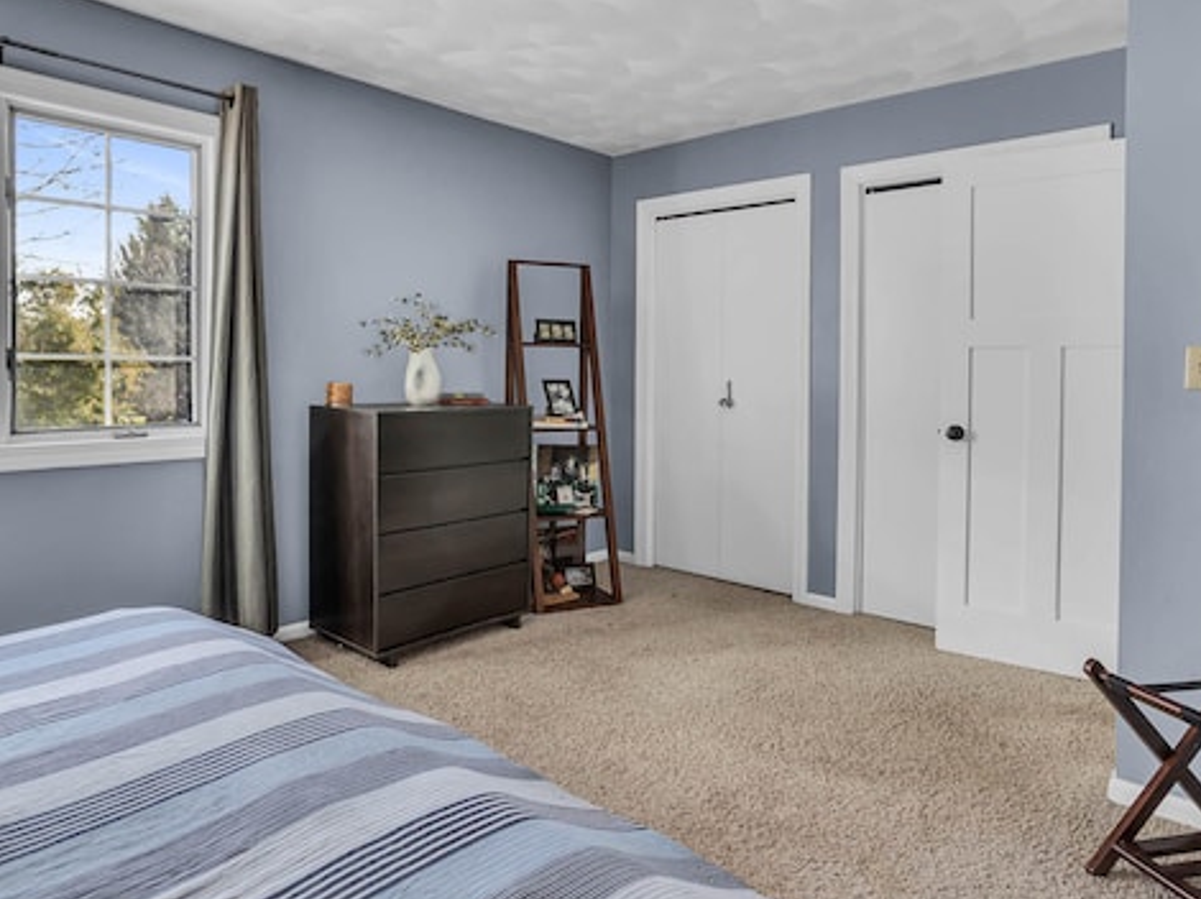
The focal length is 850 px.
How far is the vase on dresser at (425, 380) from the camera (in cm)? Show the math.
Opposite edges: (423, 349), (423, 405)
True size ≈ 24.2 cm
Size in the image = 405 - 349 = 56 px
Depth = focal length × true size / size in the image = 850 × 24.2 / 56 = 367.3 cm
